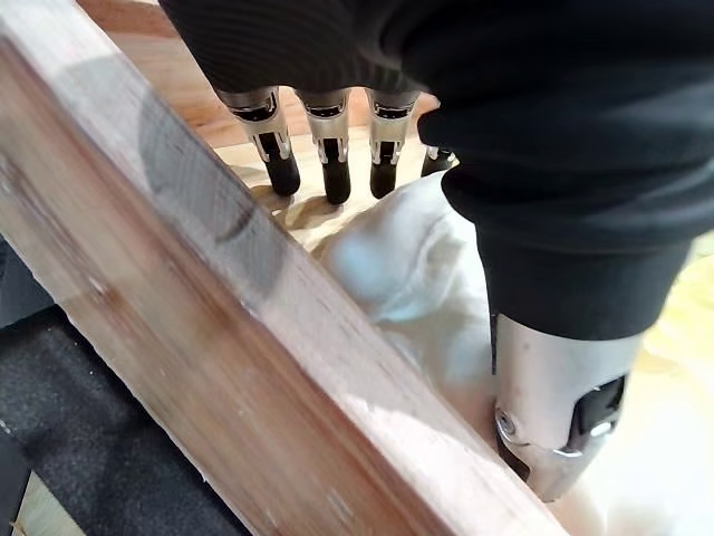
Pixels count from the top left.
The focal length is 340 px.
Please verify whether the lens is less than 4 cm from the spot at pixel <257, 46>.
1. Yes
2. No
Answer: 2
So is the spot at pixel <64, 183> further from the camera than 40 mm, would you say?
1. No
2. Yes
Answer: 2
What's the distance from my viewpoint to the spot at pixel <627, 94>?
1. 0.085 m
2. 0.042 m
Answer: 2
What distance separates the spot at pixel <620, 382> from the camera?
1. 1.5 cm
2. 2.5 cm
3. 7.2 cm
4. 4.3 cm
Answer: 3
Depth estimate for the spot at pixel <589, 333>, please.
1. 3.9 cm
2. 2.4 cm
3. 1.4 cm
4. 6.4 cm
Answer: 4
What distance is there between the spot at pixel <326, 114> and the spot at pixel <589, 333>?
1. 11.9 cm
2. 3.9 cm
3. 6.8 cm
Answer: 1
